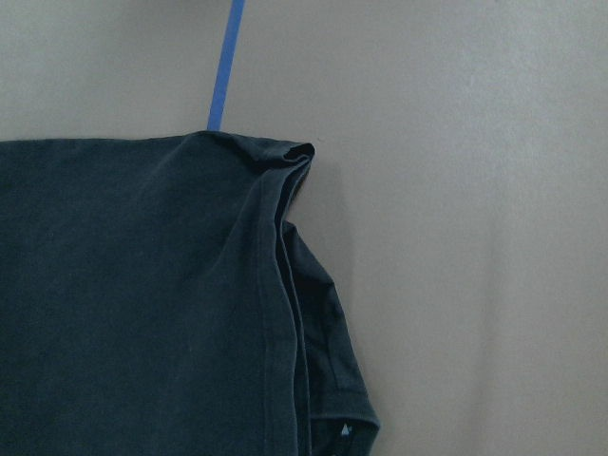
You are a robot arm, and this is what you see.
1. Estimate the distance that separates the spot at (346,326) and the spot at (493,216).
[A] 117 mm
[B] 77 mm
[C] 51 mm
A
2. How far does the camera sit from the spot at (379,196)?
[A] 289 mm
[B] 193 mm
A
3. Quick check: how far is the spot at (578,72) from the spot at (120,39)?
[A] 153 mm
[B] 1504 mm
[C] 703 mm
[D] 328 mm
D
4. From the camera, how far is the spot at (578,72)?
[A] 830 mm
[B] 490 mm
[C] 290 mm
C
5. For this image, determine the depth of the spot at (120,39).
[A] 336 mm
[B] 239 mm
A
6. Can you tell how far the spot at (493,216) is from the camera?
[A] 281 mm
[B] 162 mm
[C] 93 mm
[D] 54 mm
A
